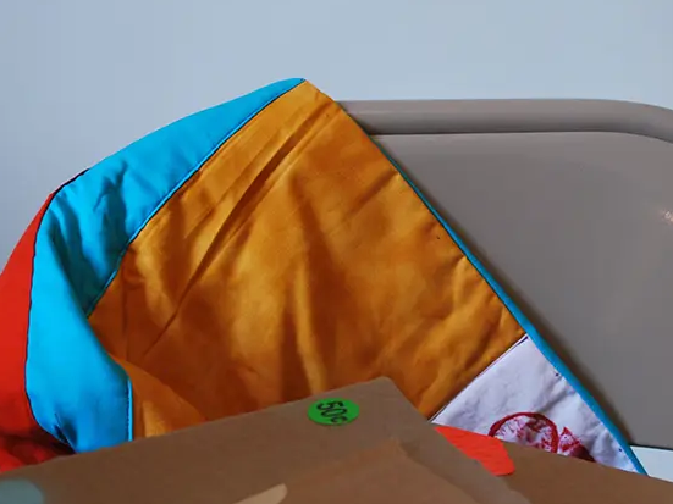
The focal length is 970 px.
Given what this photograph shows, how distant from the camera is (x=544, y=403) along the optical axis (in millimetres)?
684

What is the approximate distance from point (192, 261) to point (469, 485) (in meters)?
0.39

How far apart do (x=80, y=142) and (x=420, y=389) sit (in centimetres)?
70

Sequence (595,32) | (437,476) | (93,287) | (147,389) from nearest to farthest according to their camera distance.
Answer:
(437,476)
(147,389)
(93,287)
(595,32)

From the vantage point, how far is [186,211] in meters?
0.68

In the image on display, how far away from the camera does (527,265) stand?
2.28ft

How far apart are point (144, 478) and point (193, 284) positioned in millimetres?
346

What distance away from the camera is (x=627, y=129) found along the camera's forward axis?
0.66 meters

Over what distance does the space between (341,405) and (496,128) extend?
14.0 inches

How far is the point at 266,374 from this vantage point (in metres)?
0.66

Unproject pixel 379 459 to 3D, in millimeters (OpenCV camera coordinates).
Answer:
(14, 68, 317)

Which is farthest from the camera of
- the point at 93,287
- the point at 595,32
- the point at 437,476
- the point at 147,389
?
the point at 595,32

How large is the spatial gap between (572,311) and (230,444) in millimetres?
404

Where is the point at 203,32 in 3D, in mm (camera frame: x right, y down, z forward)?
(-149, -249, 1148)

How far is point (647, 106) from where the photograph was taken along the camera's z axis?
2.16 ft

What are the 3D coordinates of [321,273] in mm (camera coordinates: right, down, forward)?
(-10, 16, 691)

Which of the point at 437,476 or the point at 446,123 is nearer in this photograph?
the point at 437,476

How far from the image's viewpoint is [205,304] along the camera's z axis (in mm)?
665

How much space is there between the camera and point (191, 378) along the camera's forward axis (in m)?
0.64

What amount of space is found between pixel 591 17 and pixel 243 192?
0.50 m

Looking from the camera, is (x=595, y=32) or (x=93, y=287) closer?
(x=93, y=287)

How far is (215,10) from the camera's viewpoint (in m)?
1.14

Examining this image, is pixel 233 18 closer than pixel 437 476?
No
